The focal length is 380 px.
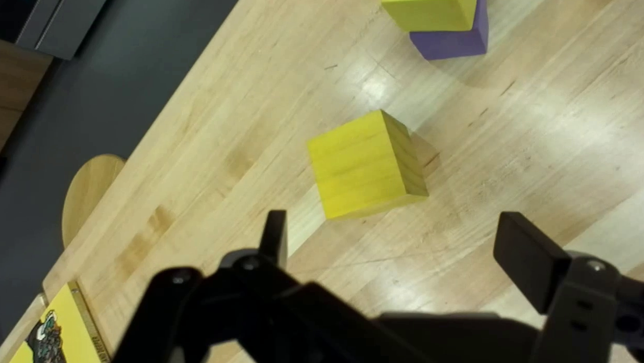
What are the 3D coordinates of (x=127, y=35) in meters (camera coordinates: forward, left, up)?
(2.207, 1.120, 0.838)

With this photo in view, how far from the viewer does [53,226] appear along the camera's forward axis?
2.438m

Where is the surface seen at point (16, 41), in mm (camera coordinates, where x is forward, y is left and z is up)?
(2062, 1642, 752)

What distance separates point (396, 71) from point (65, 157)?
2.744 m

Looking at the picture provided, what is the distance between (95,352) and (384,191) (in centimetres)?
37.0

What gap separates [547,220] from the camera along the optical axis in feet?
0.707

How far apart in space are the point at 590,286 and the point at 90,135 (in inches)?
105.11

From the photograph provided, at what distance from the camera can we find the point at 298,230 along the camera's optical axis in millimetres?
296

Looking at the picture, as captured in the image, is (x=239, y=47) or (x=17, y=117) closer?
(x=239, y=47)

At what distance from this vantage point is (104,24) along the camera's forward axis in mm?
2335

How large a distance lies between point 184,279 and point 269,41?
26.6 centimetres

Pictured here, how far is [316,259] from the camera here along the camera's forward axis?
28.6 cm

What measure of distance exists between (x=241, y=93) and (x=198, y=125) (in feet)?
0.187

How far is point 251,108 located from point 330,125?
0.081 metres

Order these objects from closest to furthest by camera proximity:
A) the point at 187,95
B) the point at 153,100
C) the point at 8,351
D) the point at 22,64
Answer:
the point at 187,95 → the point at 8,351 → the point at 153,100 → the point at 22,64

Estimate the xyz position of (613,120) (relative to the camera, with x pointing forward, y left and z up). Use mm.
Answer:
(203, -155, 32)

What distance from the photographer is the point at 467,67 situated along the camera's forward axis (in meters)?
0.242

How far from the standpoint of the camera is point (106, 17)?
91.68 inches

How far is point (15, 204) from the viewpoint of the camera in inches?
106.18

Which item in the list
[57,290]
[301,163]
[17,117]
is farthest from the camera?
[17,117]

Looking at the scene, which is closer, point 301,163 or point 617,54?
point 617,54

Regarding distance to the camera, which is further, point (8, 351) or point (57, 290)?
point (8, 351)
